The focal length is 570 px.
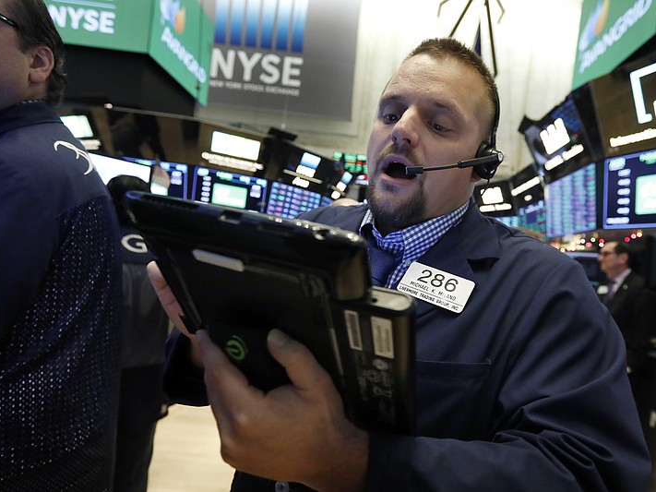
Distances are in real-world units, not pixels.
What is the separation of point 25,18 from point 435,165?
109 cm

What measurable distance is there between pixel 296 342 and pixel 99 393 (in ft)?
2.89

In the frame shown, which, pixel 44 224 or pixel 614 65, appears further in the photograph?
pixel 614 65

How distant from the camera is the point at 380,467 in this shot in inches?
31.5

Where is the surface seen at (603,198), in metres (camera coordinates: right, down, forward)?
(1.88, -0.33, 3.86)

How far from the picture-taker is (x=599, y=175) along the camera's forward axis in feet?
12.7

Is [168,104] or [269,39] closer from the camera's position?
[168,104]

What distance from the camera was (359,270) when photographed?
1.99ft

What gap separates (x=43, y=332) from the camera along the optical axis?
1.25 meters

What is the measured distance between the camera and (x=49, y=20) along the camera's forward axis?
5.02 feet

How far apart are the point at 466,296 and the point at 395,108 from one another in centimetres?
48

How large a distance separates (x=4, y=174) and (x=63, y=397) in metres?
0.50

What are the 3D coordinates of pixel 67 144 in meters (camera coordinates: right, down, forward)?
(-0.64, -0.25, 1.40)

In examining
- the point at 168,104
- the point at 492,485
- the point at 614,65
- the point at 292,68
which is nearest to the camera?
the point at 492,485

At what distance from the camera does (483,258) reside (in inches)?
46.0

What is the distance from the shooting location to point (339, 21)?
499 inches

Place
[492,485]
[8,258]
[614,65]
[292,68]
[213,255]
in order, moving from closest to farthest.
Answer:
[213,255] < [492,485] < [8,258] < [614,65] < [292,68]

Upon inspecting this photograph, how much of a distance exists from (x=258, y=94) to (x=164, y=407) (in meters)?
10.2

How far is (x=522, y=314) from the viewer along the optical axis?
105 centimetres

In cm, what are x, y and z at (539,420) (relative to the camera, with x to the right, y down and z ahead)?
(33, 27, 88)

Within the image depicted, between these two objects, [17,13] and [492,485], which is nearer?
[492,485]

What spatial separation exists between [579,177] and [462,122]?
10.7 feet

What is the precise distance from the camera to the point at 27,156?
48.4 inches
